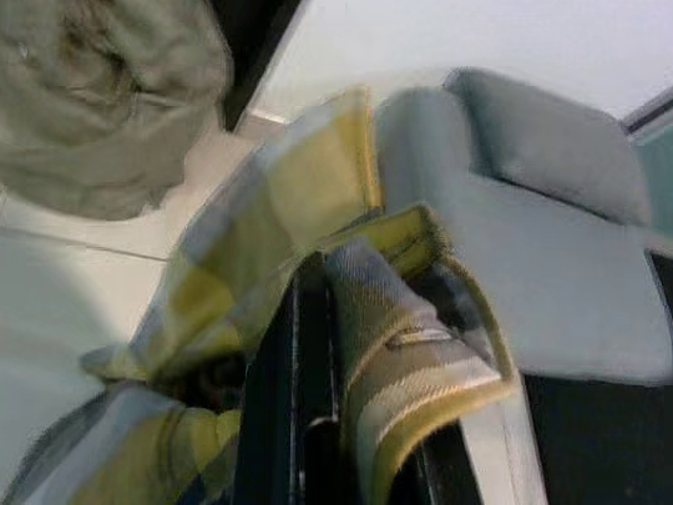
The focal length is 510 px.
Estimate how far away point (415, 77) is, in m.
1.018
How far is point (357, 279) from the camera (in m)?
0.084
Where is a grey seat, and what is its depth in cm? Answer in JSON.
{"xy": [563, 273], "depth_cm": 89.6}
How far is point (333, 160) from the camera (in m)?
0.128
